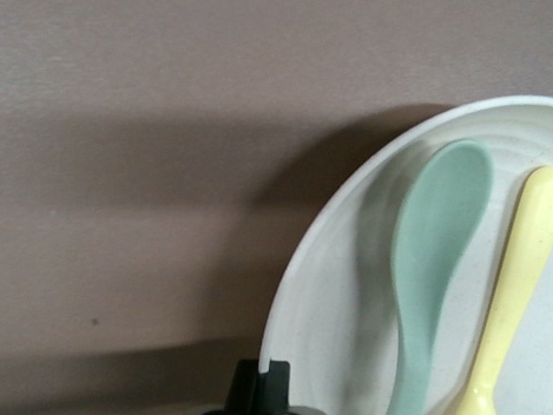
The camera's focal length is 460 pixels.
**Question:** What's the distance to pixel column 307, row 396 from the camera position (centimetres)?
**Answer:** 16.6 cm.

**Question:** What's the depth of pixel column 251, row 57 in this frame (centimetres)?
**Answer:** 15.7 cm.

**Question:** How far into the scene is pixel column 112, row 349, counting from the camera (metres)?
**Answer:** 0.159 m.

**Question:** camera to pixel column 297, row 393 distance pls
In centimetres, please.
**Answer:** 16.4 cm.

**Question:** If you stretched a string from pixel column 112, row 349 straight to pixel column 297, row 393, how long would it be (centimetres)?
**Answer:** 6.8 cm.

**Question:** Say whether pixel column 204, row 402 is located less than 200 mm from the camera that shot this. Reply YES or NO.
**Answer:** YES.

